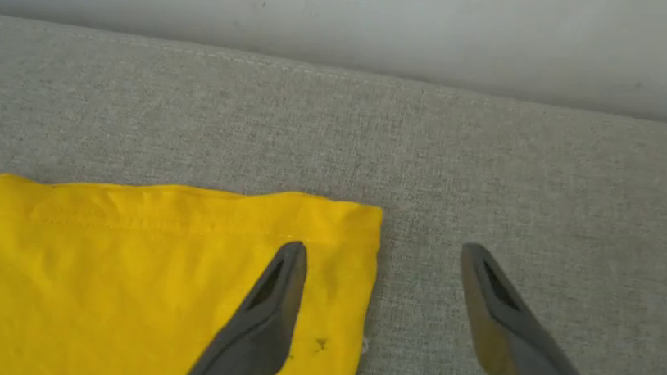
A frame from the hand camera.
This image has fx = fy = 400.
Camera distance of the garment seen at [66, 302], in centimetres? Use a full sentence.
The camera depth at the garment seen at [66, 302] is 19 centimetres.
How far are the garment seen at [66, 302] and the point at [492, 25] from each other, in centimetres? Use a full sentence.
From the garment seen at [66, 302] to the point at [492, 25] it is 26 centimetres.
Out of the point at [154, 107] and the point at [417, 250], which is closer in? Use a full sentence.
Between the point at [417, 250] and the point at [154, 107], the nearer to the camera turns out to be the point at [417, 250].
